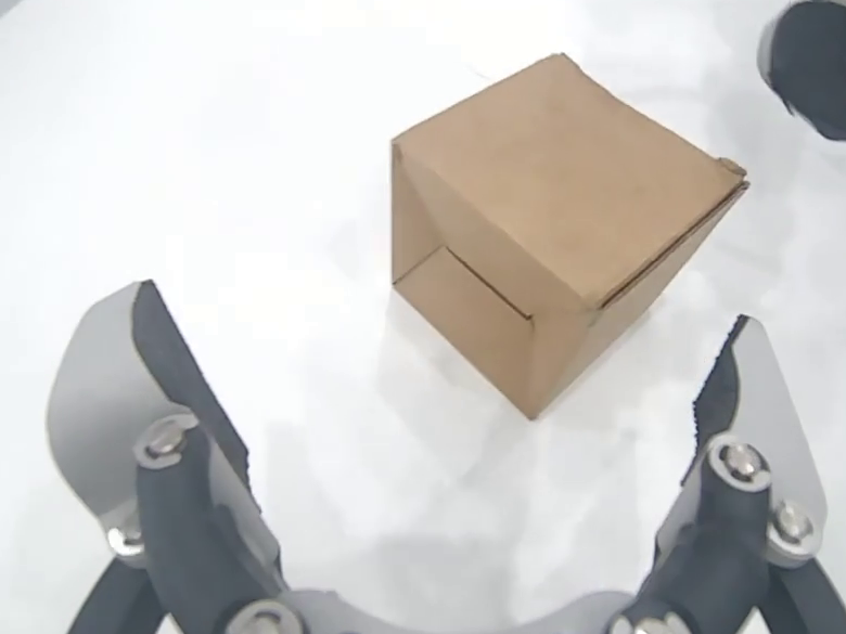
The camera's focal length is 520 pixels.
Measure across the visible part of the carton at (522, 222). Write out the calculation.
Physical size: about 10.8 cm
Edges: (428, 320), (633, 108)
Apparent size = sqrt((633 - 428)^2 + (320 - 108)^2) = 295 px
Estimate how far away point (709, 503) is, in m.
0.08
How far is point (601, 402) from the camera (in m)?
0.20
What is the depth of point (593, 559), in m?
0.17
